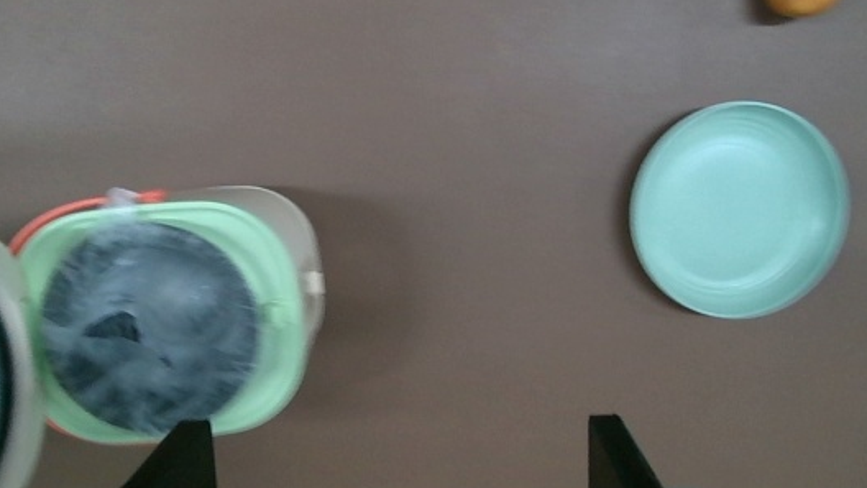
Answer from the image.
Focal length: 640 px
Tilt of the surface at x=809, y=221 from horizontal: 17°
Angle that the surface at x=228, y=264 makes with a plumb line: 61°
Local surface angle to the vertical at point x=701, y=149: 83°
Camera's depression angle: 79°
